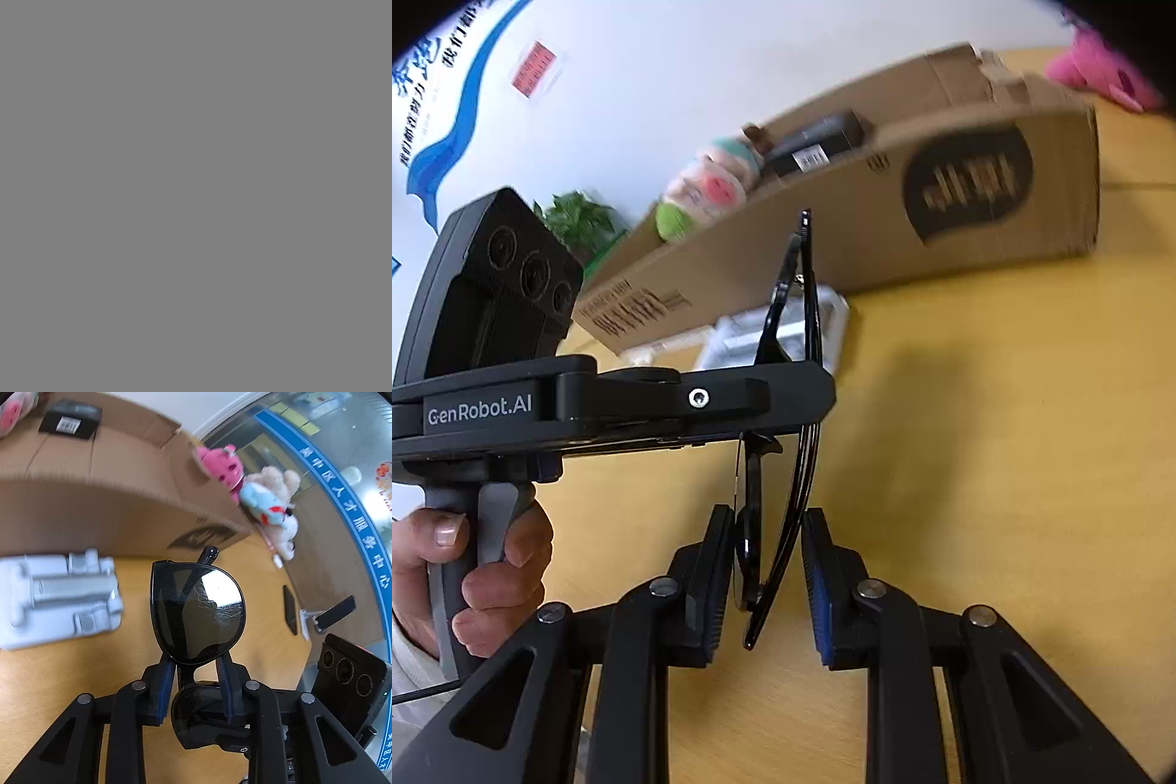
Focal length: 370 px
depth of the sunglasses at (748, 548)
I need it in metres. ~0.103 meters.
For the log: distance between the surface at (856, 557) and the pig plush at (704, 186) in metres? ~0.418 meters.
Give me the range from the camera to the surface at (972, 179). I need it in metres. ~0.128 meters.
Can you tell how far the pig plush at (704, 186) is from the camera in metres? ~0.379 meters.
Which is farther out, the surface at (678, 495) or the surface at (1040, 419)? The surface at (678, 495).
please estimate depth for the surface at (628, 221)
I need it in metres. ~1.275 meters.
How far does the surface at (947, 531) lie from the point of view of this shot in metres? ~0.119 meters.
